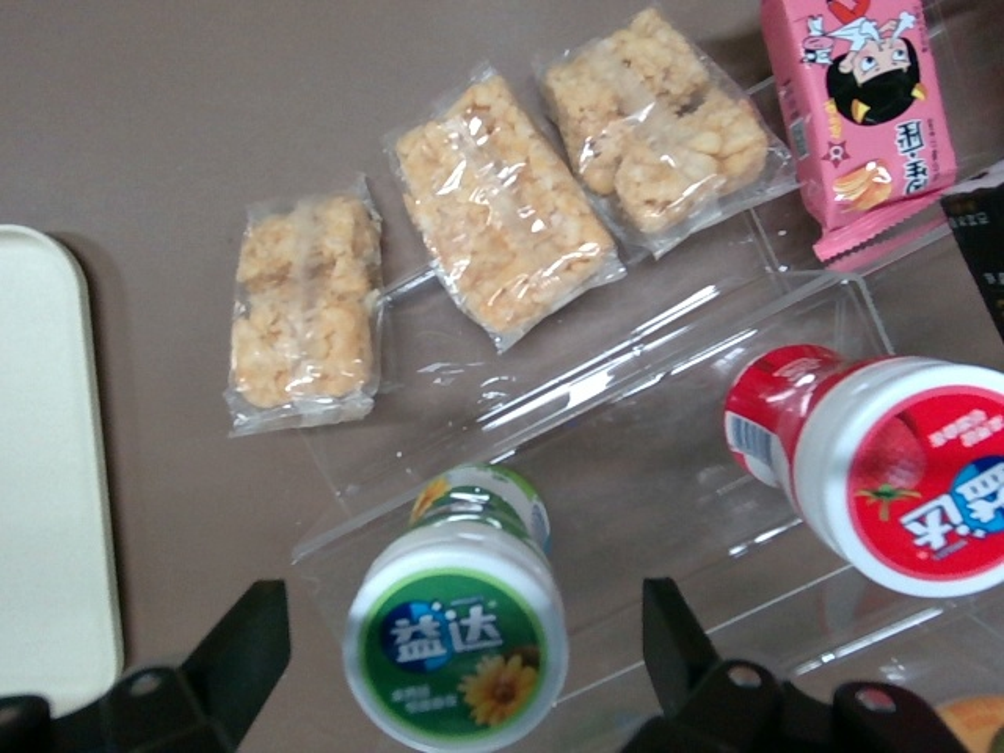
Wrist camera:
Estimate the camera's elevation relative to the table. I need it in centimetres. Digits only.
30.5
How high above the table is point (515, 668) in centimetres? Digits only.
17.0
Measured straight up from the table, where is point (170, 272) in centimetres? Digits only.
0.0
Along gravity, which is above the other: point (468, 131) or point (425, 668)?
point (425, 668)
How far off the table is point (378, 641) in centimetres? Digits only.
17.1
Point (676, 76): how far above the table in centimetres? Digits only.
3.5
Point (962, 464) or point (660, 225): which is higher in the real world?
point (962, 464)
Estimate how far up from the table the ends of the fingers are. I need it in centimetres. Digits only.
15.7
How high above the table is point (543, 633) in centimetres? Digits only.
17.0
